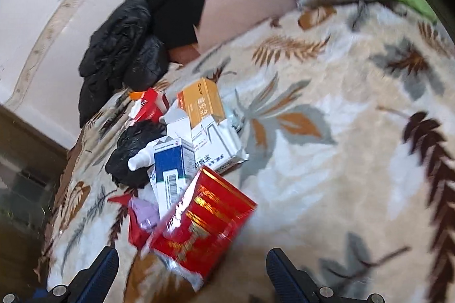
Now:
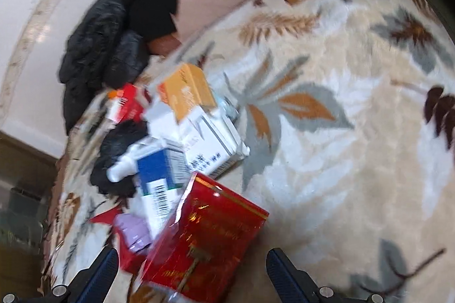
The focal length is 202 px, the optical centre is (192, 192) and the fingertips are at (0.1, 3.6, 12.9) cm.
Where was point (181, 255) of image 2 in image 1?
[183, 231]
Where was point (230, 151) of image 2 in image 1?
[231, 154]
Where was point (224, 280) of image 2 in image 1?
[216, 255]
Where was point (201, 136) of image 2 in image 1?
[209, 140]
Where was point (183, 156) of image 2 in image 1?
[192, 155]
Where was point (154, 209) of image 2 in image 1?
[165, 193]
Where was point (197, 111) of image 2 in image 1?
[208, 119]
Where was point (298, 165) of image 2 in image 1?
[286, 170]
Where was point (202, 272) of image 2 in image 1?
[199, 247]
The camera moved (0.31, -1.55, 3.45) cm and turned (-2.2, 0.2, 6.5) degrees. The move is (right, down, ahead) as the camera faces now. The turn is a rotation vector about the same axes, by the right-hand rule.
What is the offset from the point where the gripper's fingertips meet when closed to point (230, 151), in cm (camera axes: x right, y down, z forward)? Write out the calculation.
Match in image 1: (231, 154)
Lens distortion: small
With the camera's turn undone = (231, 154) rotated by (2.2, -0.2, -6.5) degrees = (226, 142)
Shift in y = 142 - 151 = -9 px, too small to triangulate
Estimated depth: about 15.2 cm
Right of the camera = (x - centre x) * depth / focal length = (230 - 192) * 15.2 / 202 = 2.9 cm
Down from the camera = (y - centre y) * depth / focal length = (151 - 192) * 15.2 / 202 = -3.1 cm
From the fingertips = (right, down, depth) - fingertips = (2.9, -3.1, 15.2) - (0.1, 3.6, 12.9) = (2.8, -6.7, 2.3) cm
Between the fingers? no
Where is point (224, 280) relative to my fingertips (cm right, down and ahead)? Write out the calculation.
Match in image 1: (216, 255)
Lens distortion: too large to triangulate
Estimated depth: about 11.6 cm
Right of the camera: about 2.0 cm
Down from the camera: about 5.5 cm
From the fingertips = (right, down, depth) - fingertips = (2.0, 5.5, 11.6) - (0.1, 3.6, 12.9) = (1.9, 1.9, -1.3) cm
Between the fingers? maybe
